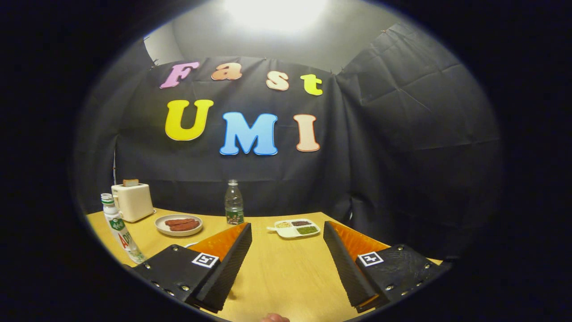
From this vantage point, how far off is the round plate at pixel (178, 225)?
36.9 cm
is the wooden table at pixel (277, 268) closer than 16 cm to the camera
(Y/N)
N
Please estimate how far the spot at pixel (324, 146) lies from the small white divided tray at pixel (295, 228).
62.6 cm
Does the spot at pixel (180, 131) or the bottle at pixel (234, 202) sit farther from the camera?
The spot at pixel (180, 131)
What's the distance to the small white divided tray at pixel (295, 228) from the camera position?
47.8 cm
